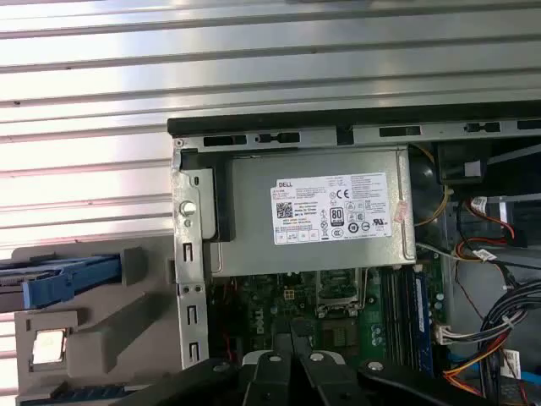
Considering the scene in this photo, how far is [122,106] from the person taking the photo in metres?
0.383

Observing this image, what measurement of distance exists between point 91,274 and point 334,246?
20.2 cm

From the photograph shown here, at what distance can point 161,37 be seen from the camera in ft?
1.271

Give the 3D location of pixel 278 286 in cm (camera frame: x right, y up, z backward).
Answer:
(1.1, -8.4, -35.7)

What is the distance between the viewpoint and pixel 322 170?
0.221 metres

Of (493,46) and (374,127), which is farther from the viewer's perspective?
(493,46)

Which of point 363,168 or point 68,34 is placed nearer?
point 363,168

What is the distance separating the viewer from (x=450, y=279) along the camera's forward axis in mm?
372

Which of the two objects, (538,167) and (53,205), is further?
(53,205)

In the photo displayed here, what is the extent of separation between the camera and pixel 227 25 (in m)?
0.390

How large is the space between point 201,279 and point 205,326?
2.8cm

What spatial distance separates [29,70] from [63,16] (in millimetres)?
75

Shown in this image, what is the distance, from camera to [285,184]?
0.724 ft

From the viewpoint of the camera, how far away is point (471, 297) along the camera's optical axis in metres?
0.380

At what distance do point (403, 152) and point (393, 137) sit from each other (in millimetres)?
16

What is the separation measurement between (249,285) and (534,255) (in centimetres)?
25.9

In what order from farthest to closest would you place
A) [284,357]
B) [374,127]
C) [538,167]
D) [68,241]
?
[68,241]
[538,167]
[374,127]
[284,357]

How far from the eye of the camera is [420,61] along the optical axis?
0.393 m

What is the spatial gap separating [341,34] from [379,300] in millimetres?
307

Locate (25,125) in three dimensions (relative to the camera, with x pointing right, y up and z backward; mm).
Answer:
(-278, 93, -380)

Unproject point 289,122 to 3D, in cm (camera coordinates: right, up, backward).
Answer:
(1.3, 5.3, -21.1)

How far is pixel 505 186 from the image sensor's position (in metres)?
0.288

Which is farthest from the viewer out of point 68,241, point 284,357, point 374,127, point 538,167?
point 68,241
